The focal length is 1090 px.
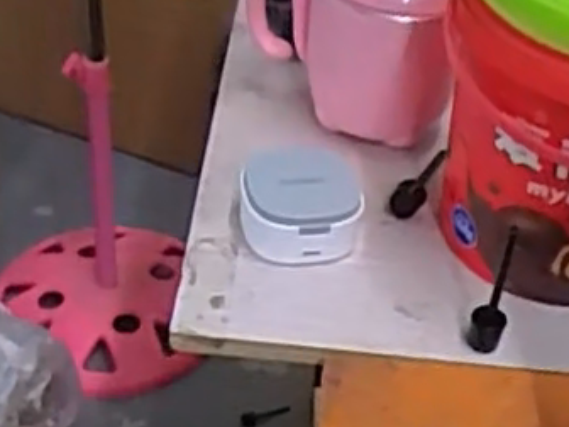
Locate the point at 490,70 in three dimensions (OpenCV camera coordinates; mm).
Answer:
(83, -58, 437)

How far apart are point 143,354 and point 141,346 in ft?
0.04

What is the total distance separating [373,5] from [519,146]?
0.375 ft

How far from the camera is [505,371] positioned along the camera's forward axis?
1.457 ft

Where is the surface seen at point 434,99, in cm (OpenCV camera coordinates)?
(7.4, -5.6, 53.4)

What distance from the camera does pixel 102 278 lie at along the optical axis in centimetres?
144.5

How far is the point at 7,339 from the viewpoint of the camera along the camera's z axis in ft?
2.54

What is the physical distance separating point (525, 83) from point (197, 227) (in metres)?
0.17

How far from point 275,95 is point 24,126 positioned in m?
1.23

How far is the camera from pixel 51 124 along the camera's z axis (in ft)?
5.67

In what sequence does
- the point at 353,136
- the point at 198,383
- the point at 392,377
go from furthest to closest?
the point at 198,383 → the point at 353,136 → the point at 392,377

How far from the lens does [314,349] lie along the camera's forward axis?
45.7cm

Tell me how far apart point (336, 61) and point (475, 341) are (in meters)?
0.17

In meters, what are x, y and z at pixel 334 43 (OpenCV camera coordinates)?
(0.025, -0.083, 0.537)

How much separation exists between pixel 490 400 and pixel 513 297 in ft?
0.20

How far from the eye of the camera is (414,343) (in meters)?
0.46

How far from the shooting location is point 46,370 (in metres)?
0.75

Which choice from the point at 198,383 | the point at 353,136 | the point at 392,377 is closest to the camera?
the point at 392,377

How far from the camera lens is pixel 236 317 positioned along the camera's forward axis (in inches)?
18.22

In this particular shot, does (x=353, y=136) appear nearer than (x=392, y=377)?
No

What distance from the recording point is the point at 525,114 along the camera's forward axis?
1.397 ft
